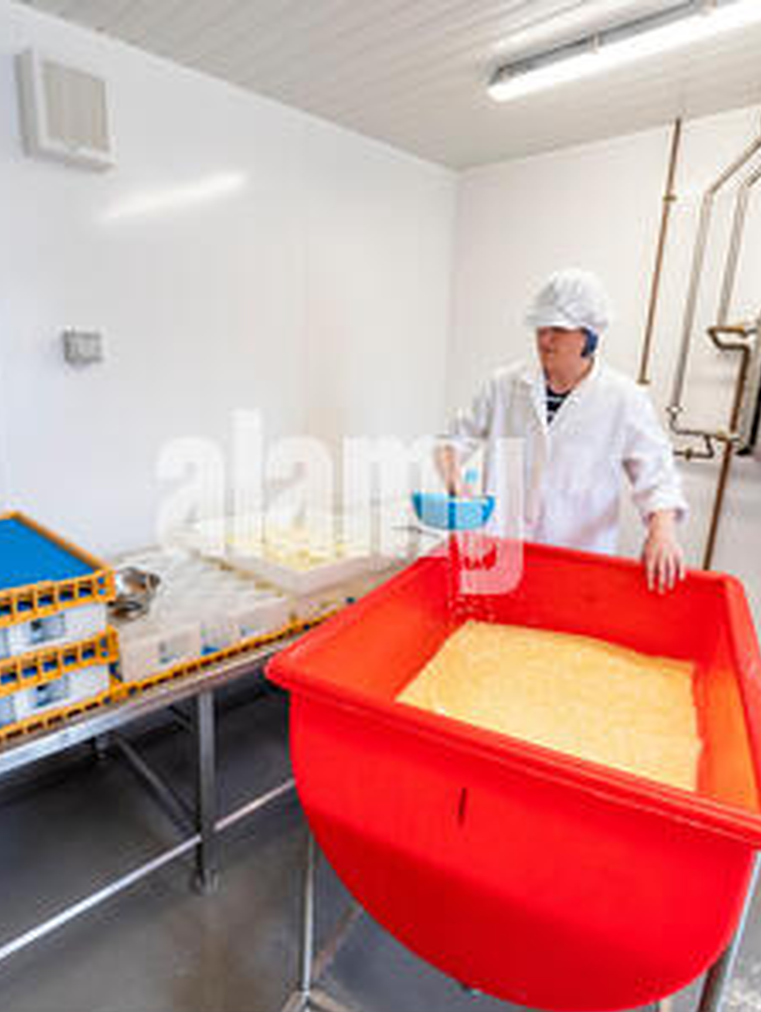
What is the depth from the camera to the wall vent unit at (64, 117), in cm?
172.5
